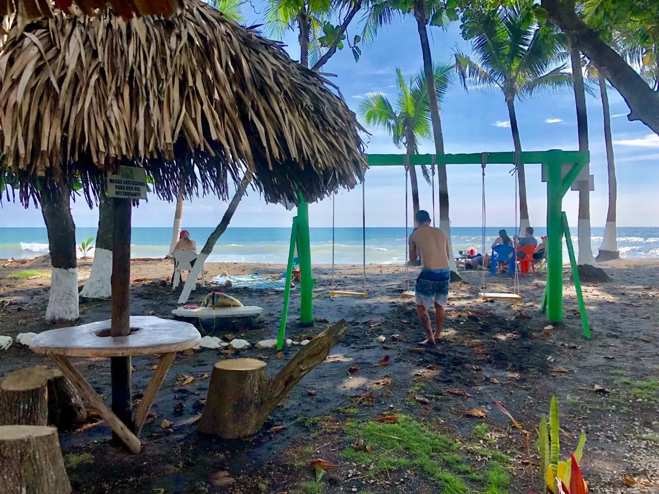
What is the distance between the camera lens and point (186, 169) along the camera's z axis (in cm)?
455

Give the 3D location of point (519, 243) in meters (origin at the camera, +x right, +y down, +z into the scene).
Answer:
(5.76, -0.09, 13.83)

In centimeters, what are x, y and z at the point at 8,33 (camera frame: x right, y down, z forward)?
(-188, -125, 268)

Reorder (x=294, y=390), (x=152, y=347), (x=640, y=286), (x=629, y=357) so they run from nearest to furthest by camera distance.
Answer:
(x=152, y=347)
(x=294, y=390)
(x=629, y=357)
(x=640, y=286)

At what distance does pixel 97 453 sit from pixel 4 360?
126 inches

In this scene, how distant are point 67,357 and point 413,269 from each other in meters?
13.8

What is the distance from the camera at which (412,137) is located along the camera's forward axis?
2097 centimetres

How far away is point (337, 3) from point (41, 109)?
9093 mm

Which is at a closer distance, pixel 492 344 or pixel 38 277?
pixel 492 344

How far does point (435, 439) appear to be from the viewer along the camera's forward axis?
10.9 feet

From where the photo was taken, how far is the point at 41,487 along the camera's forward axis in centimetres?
227

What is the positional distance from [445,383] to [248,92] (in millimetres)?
3318

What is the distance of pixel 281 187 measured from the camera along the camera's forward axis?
4.66 meters

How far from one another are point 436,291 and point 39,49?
500cm

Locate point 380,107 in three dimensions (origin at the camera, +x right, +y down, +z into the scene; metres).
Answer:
(2.33, -6.39, 20.98)

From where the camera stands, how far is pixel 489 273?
15.0 meters

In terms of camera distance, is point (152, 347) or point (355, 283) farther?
point (355, 283)

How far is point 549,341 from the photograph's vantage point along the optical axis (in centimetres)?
617

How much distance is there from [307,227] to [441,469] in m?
4.34

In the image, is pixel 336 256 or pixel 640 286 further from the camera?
pixel 336 256

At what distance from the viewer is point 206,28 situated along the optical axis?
9.94 ft

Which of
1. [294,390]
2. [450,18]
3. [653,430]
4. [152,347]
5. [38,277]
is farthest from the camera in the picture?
[38,277]

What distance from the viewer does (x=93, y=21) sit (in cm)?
279
